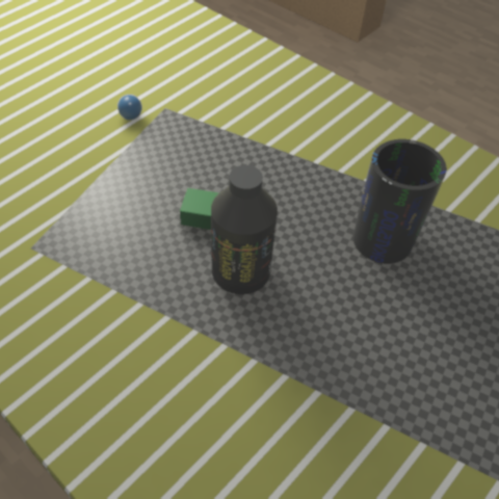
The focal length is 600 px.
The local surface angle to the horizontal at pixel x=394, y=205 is 89 deg.
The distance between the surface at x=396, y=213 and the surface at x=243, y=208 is 15.7 cm.
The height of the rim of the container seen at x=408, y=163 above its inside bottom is 11.2 cm.
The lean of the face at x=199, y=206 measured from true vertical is 90 deg.
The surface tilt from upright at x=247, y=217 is 34 deg.
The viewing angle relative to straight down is 38 deg.
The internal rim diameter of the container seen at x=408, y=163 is 6.1 cm.
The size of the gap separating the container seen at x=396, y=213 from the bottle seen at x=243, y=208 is 9.7 cm.
